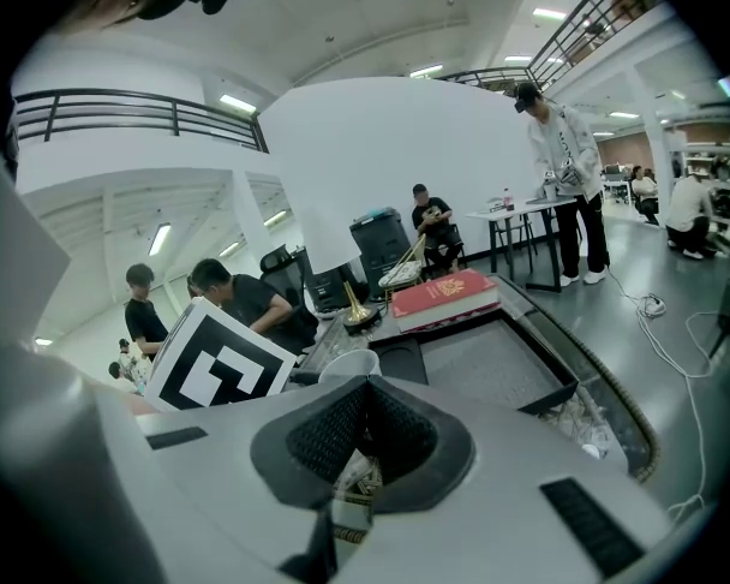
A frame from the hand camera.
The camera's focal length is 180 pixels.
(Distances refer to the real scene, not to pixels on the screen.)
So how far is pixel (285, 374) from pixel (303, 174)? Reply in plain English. They're about 3.23 meters apart.
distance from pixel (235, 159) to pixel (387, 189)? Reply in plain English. Close to 2.17 meters.
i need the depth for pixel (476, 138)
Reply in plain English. About 1.77 meters from the camera.
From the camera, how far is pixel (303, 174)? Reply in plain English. Its depth is about 2.52 meters.
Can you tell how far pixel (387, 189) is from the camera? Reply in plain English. Somewhere near 2.35 meters.
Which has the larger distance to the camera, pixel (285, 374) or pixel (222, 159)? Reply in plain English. Pixel (222, 159).
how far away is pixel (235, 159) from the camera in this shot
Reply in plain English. The camera is 1.82 meters from pixel (235, 159).
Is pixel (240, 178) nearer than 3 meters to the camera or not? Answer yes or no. Yes.
